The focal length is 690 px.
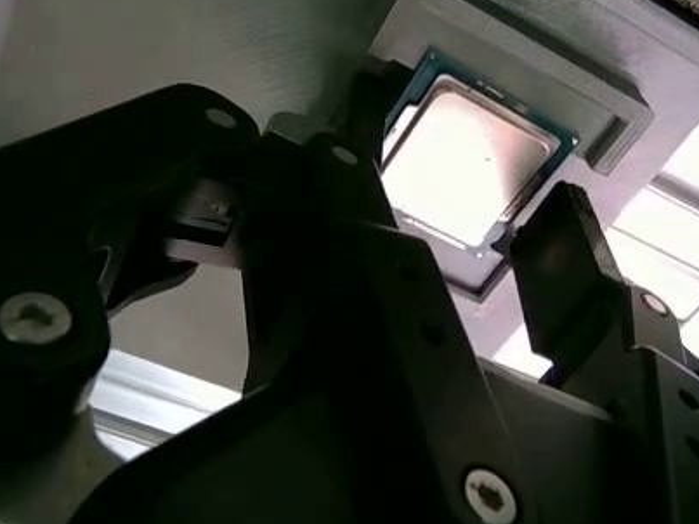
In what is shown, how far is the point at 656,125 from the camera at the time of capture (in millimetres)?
147

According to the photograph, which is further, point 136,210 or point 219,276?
point 219,276

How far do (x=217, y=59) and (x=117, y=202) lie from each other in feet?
0.219

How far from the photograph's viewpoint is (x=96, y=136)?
96 mm

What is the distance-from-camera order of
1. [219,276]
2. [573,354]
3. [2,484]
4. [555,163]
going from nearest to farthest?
[2,484] → [573,354] → [555,163] → [219,276]

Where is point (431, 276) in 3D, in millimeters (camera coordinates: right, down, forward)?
(11, 2, 90)

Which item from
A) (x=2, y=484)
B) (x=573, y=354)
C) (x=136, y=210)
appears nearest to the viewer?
(x=2, y=484)

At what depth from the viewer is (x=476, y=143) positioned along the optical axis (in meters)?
0.139

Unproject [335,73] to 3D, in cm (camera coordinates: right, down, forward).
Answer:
(-0.3, -4.1, 14.6)

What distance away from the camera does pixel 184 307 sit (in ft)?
0.628

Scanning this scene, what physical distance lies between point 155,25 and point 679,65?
0.363ft

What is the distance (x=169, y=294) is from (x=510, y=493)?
13.8cm

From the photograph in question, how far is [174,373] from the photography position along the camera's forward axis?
0.718 feet

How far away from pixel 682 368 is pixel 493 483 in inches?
1.86

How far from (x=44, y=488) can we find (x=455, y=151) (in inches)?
3.88

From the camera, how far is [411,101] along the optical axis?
0.136 m

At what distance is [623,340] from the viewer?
10.5cm

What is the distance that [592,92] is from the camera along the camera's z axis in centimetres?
13.3

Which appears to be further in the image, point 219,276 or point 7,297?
point 219,276

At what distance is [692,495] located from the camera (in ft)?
0.243

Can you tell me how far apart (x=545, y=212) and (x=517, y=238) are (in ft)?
0.036

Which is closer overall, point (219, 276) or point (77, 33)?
point (77, 33)

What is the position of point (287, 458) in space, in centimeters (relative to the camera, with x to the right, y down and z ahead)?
(-0.6, 1.9, 7.0)
